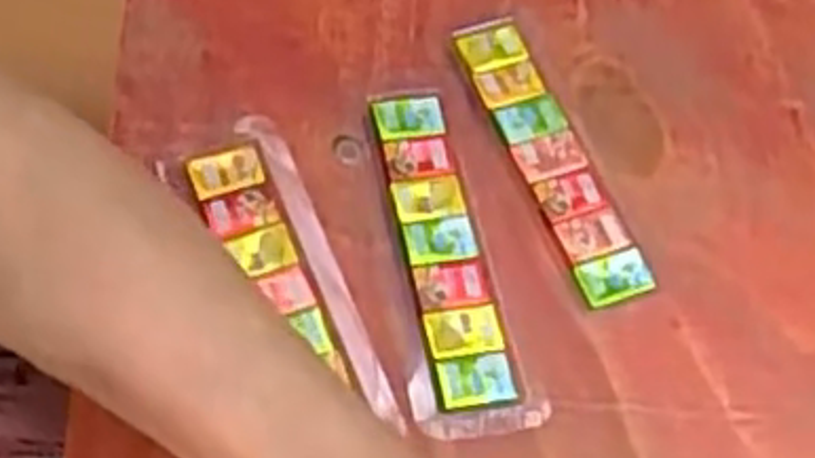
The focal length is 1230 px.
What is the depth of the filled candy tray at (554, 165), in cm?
45.7
